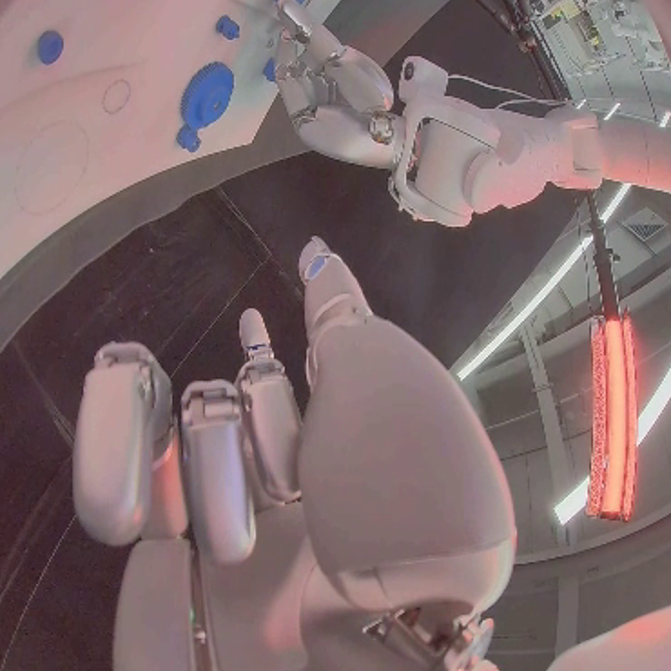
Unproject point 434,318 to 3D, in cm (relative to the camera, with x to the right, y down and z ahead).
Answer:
(47.8, -7.0, 113.6)

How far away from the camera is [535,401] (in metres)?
2.069

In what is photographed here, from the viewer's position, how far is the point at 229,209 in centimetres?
85.9

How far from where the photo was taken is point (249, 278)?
0.895 m

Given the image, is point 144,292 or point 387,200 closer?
point 144,292

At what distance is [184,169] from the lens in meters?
0.238

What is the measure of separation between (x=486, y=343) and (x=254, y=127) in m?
2.355

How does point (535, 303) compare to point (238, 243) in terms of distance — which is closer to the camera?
point (238, 243)

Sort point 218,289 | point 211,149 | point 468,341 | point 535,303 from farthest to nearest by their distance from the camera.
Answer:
point 535,303 → point 468,341 → point 218,289 → point 211,149

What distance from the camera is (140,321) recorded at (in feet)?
1.916

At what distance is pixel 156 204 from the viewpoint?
237 mm

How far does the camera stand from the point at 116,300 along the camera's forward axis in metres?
0.536

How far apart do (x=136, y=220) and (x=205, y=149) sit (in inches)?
4.26

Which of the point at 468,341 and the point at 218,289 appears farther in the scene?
the point at 468,341

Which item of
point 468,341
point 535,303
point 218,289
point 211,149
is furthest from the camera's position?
point 535,303

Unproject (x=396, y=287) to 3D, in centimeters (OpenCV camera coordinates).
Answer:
(27.0, -17.2, 107.1)

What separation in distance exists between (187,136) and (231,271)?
2.289 feet

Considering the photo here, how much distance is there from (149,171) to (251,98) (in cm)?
14.3

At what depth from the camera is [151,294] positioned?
61.9 centimetres

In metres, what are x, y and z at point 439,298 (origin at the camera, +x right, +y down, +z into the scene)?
(0.488, -0.143, 1.093)

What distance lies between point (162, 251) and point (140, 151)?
62.9 centimetres

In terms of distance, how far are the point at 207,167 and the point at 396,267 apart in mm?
869

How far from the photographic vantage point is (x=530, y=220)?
3.063ft
